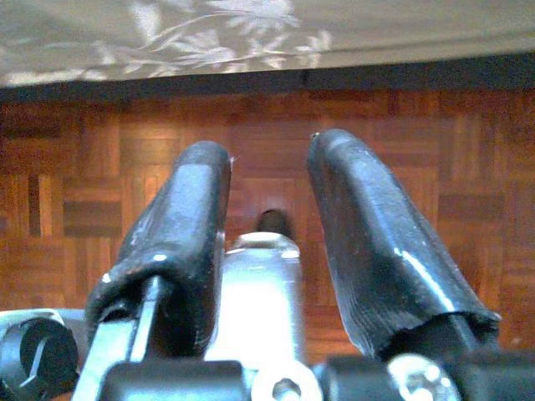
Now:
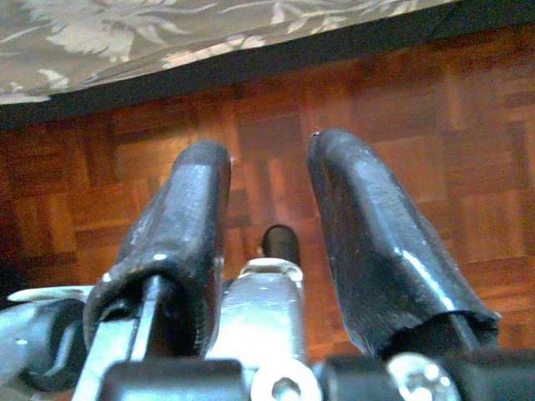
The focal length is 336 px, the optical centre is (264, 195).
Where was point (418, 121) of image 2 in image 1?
[287, 163]
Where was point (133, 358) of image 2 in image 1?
on the gripper
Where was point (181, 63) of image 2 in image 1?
[31, 82]
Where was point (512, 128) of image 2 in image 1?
hidden
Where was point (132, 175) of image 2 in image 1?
[12, 172]
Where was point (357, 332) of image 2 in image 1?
on the gripper
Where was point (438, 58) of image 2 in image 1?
[313, 107]
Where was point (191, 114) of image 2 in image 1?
[76, 122]
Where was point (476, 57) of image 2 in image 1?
[347, 111]
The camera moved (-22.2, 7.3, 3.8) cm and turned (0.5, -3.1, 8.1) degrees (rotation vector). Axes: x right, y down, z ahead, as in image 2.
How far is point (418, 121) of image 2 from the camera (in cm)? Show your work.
In image 1: (287, 163)
Lens distortion: small
With the camera's turn undone = (287, 163) rotated by (-0.5, 3.1, -8.1) degrees = (301, 162)
Parallax in x = 301 − 418 = -117 px
Pixels from centre = 301 − 264 = 37 px
Depth = (focal length × move right − pixels from centre × move ahead) / parallax = (336 × (-22.2) − 37 × 3.8) / (-117) = (-7459.2 − 140.6) / (-117) = -7599.8 / (-117) = 65.0 cm
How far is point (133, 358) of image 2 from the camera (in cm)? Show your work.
In image 1: it moves with the camera, so can't triangulate
Depth by eye ≈ 5.5 cm
